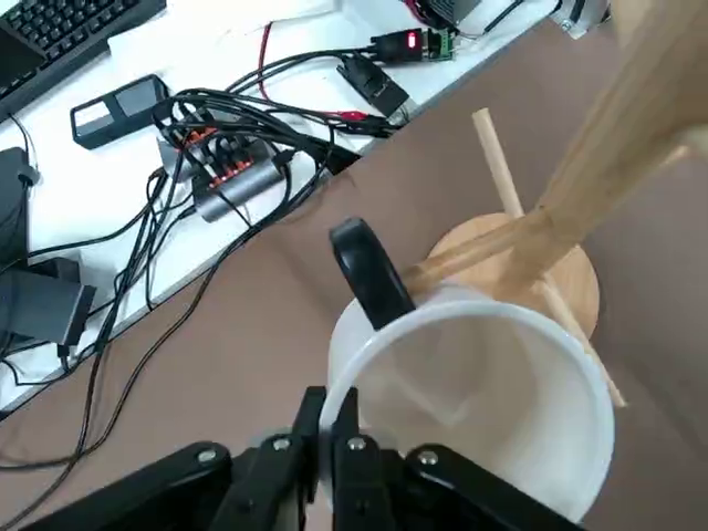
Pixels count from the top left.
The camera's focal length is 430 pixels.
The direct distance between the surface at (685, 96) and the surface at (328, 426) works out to 118 mm.
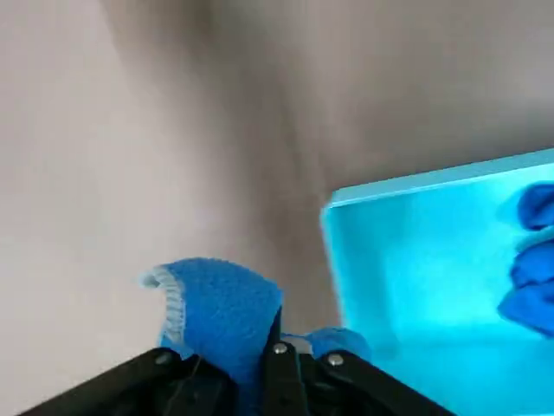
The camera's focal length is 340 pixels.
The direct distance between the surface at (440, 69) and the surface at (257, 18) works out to 197 mm.
